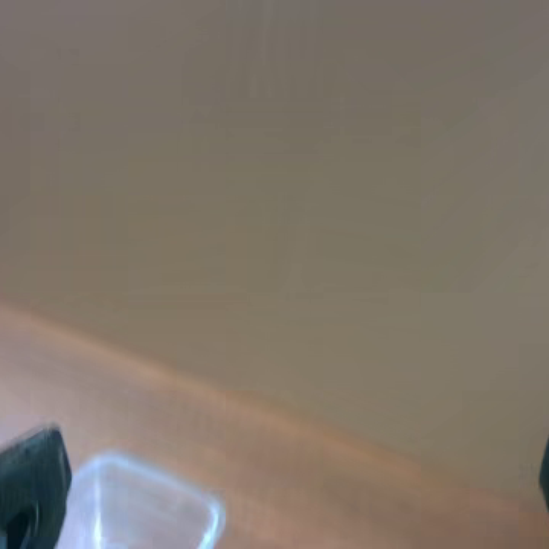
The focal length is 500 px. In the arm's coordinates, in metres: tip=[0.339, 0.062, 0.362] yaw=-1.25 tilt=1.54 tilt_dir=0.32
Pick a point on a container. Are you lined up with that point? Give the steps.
Container: at (138, 510)
Going straight down, the gripper lands: below the picture
Offset right in the picture ≈ -0.103 m
Offset up in the picture ≈ 0.217 m
Picture right, in the arm's axes = (cos(yaw), sin(yaw)) = (cos(-1.25), sin(-1.25)) = (0.315, -0.949)
Picture up, in the arm's axes = (-sin(yaw), cos(yaw)) = (0.949, 0.315)
Move = offset right × picture right + offset up × picture up = -0.103 × (0.315, -0.949) + 0.217 × (0.949, 0.315) = (0.173, 0.166) m
Goal = tip + move = (0.339, 0.062) + (0.173, 0.166) = (0.512, 0.228) m
Distance to move = √(0.173² + 0.166²) = 0.240 m
Lined up (within 0.02 m)? 0.240 ≥ 0.02, so no
